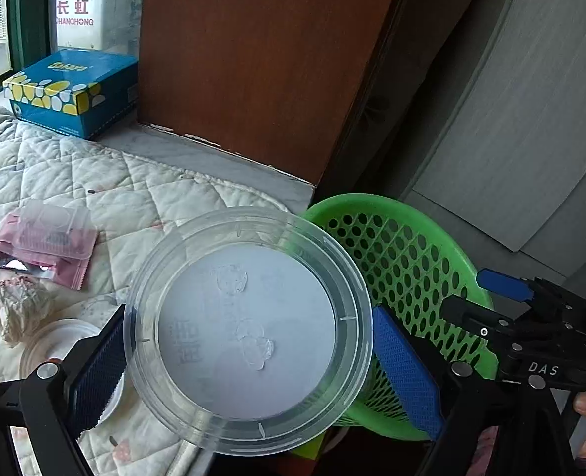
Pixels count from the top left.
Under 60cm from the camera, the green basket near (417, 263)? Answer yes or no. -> Yes
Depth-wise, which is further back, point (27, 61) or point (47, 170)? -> Point (27, 61)
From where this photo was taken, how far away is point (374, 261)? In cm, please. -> 41.6cm
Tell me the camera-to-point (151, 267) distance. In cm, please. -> 10.9cm
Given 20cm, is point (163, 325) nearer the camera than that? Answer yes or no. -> Yes
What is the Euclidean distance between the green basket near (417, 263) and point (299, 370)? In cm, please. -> 32.7cm
